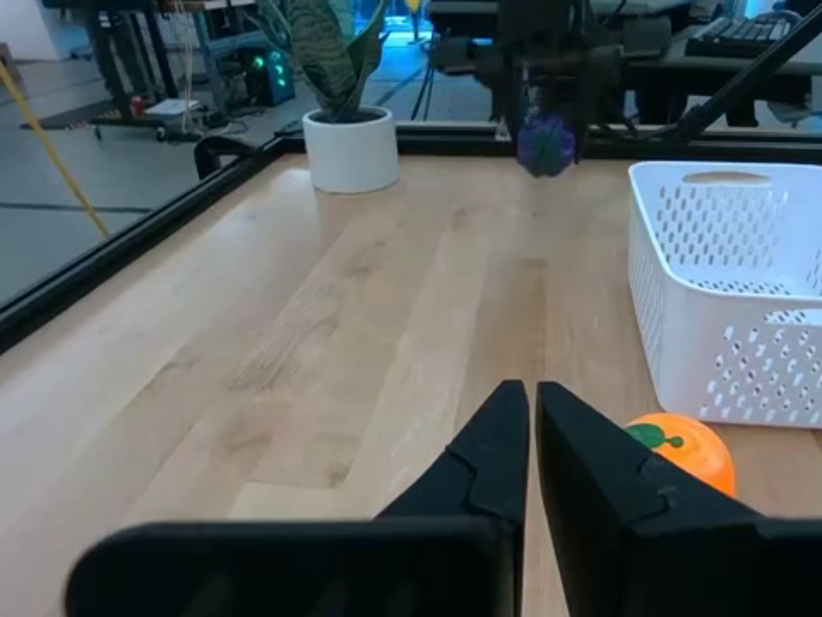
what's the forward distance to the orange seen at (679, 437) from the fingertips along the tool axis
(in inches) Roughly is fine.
4 in
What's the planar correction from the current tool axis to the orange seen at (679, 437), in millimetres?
70 mm to the right; 71 mm down
